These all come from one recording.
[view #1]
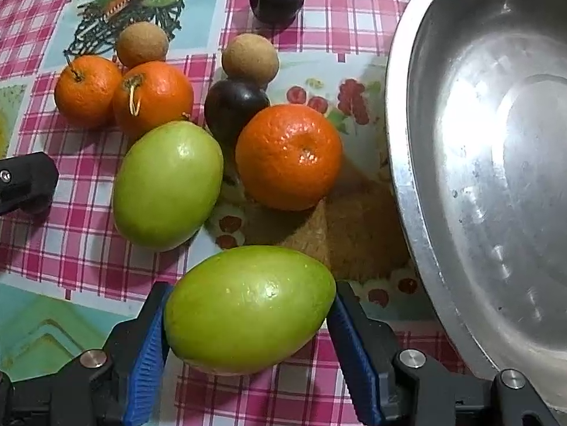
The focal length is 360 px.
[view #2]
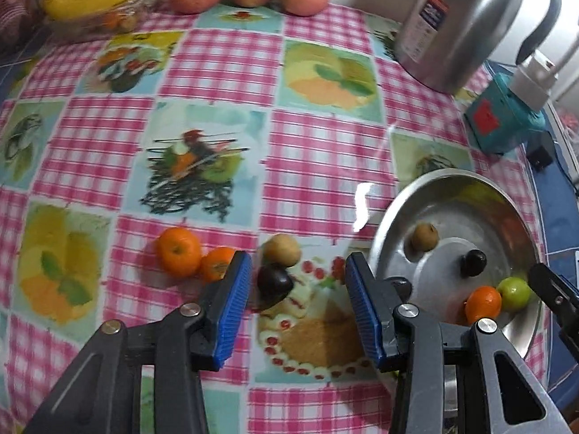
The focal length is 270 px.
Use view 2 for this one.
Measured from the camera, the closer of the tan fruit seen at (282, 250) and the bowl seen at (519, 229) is the tan fruit.
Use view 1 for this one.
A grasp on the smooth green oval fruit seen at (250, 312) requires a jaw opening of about five centimetres.
